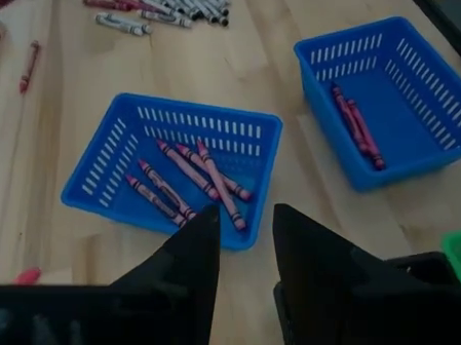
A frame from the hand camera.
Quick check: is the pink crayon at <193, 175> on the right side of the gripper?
No.

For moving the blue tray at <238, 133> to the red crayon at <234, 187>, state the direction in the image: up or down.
Down.

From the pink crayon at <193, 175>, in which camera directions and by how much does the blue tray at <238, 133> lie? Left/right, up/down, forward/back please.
0.041 meters right / 0.037 meters up / 0.012 meters back.

